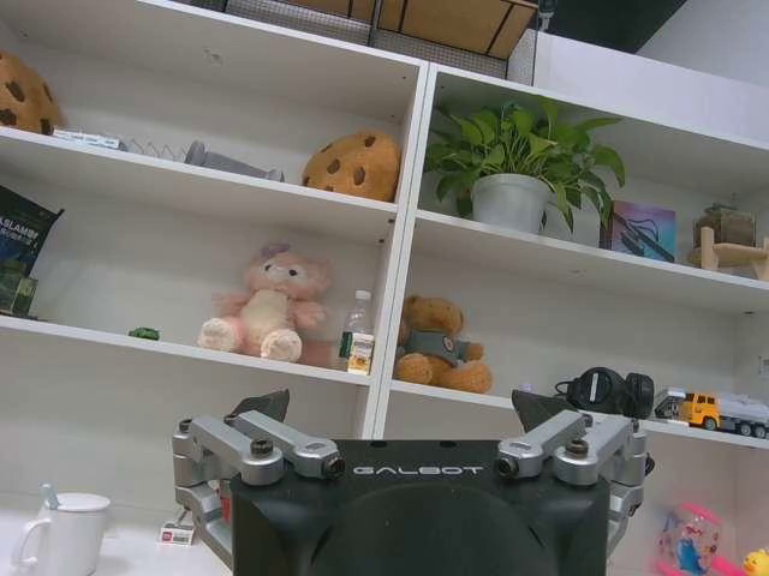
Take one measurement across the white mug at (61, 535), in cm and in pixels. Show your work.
Physical size ≈ 10.4 cm
Endpoints: (25, 528), (102, 543)
Size in pixels = sqrt((102 - 25)^2 + (543 - 528)^2) = 78 px
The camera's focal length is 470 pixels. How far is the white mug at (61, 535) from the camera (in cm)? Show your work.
Distance from the camera = focal length * physical size / size in pixels = 470 * 10.4 / 78 = 62.7 cm
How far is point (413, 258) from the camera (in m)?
1.17
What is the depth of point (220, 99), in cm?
116.6
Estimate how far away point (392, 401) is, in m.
1.10
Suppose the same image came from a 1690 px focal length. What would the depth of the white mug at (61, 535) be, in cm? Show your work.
Distance from the camera = focal length * physical size / size in pixels = 1690 * 10.4 / 78 = 225.3 cm
